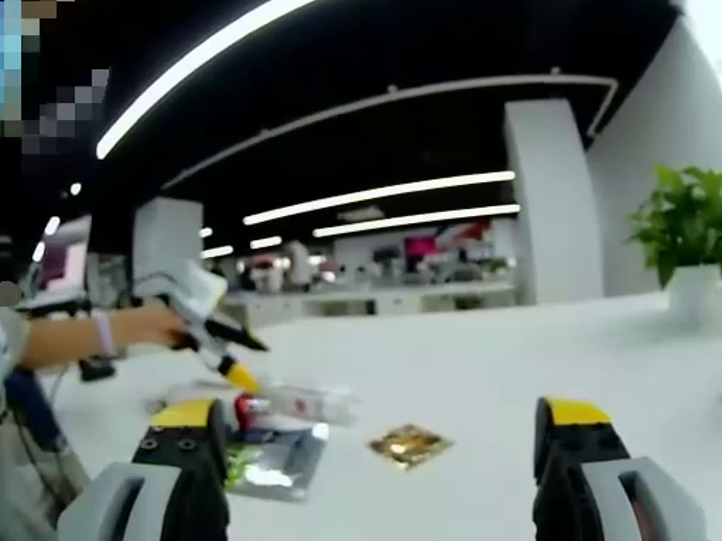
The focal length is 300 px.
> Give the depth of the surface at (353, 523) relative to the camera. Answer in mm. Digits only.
150
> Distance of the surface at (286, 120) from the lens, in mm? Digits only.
3106
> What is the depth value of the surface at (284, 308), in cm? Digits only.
313.8
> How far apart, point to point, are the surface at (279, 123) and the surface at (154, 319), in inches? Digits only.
132.2
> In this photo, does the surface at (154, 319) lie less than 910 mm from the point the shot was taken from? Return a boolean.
True
